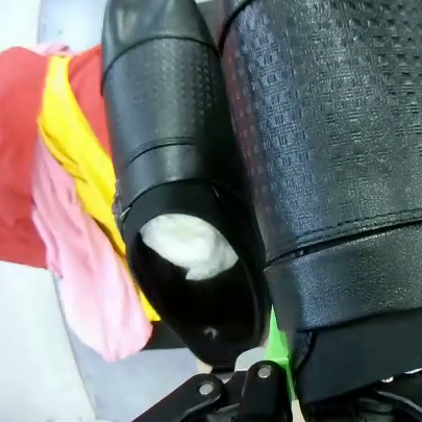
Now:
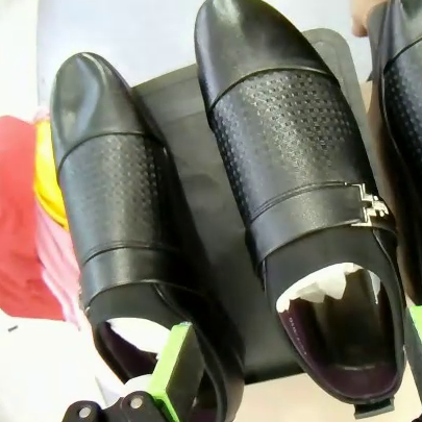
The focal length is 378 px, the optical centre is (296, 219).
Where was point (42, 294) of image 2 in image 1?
[28, 235]
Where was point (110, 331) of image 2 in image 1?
[141, 243]
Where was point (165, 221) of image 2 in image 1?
[221, 128]
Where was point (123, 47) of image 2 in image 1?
hidden
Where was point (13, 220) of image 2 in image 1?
[11, 153]
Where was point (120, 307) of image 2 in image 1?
[173, 203]
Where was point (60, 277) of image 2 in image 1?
[50, 218]
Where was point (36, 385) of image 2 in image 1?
[6, 338]
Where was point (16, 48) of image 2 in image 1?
out of view
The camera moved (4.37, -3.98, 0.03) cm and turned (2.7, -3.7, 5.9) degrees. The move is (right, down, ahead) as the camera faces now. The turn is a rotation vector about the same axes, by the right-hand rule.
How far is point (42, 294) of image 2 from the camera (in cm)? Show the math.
In image 1: (28, 235)
Lens distortion: too large to triangulate
Estimated depth ≈ 66.3 cm
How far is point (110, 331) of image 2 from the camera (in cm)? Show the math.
In image 1: (141, 243)
Lens distortion: too large to triangulate
Estimated depth ≈ 21.7 cm
